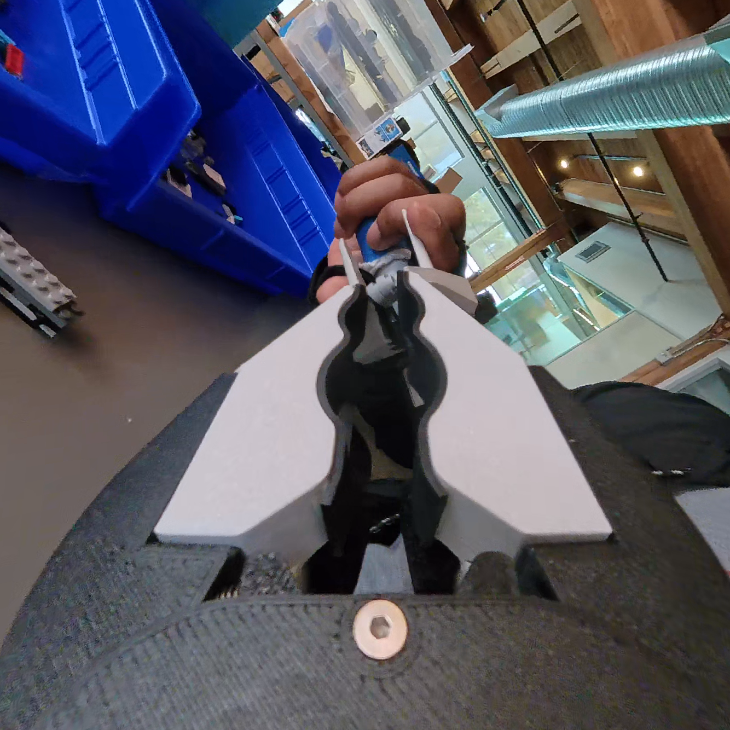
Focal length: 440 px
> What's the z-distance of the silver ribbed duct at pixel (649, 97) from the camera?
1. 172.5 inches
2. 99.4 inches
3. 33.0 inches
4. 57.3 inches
2.
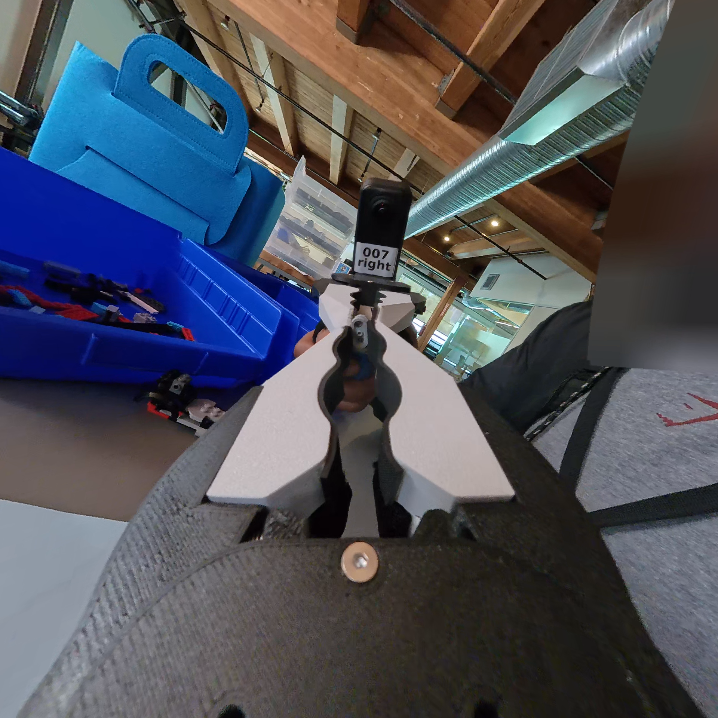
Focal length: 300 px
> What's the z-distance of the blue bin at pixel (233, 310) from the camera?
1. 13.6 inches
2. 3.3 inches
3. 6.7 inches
1.
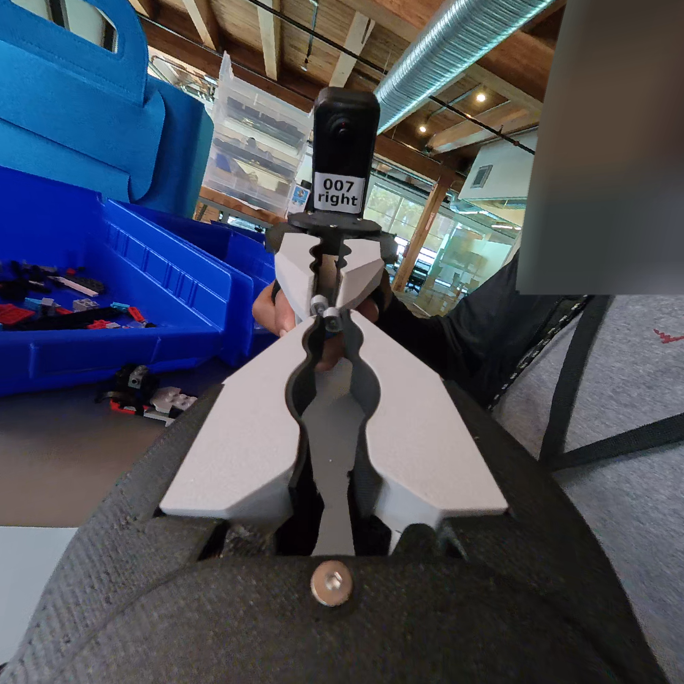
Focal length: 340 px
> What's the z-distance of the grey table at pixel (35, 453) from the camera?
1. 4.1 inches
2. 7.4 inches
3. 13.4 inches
2.
